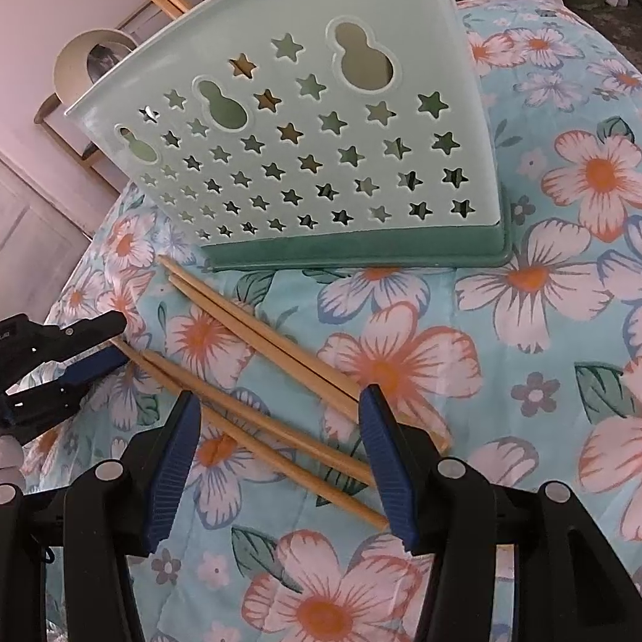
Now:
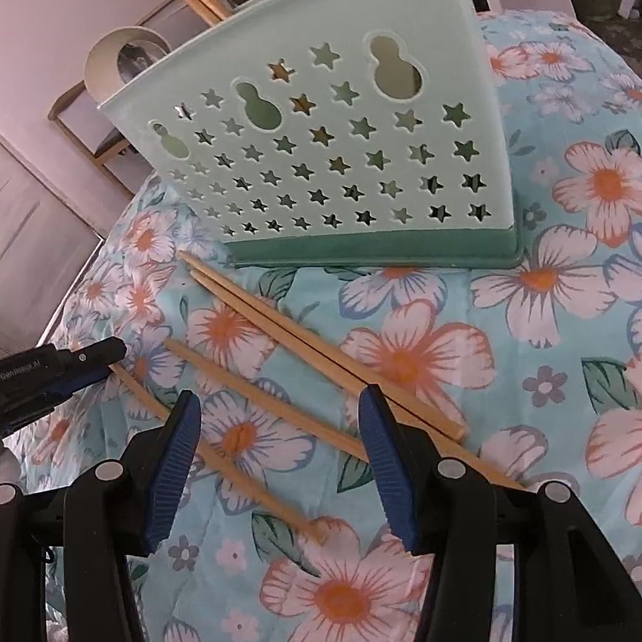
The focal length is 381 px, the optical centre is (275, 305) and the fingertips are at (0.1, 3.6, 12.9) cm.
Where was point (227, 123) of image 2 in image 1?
[192, 124]
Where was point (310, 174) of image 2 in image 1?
[281, 173]
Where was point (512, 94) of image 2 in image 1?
[497, 84]
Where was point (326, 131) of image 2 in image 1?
[294, 128]
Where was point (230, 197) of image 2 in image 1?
[202, 200]
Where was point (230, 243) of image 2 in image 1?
[207, 247]
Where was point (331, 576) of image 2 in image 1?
[313, 592]
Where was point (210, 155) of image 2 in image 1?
[178, 158]
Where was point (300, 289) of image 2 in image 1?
[277, 294]
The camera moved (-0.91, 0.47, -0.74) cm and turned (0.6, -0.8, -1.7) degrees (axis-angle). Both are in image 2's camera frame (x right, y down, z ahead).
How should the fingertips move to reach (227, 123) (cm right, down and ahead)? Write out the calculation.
Match in image 1: (192, 124)
Lens distortion: too large to triangulate
Depth ≈ 15.1 cm
Right of the camera ≈ -2.1 cm
Down from the camera ≈ -7.9 cm
From the fingertips = (right, down, depth) - fingertips = (-2.1, -7.9, 15.1) - (0.1, 3.6, 12.9) = (-2.2, -11.5, 2.2) cm
Between the fingers? no
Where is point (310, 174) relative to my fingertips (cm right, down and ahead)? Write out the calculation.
Match in image 1: (281, 173)
Lens distortion: too large to triangulate
Depth ≈ 16.2 cm
Right of the camera ≈ 1.6 cm
Down from the camera ≈ -5.8 cm
From the fingertips = (right, down, depth) - fingertips = (1.6, -5.8, 16.2) - (0.1, 3.6, 12.9) = (1.5, -9.4, 3.3) cm
Between the fingers? no
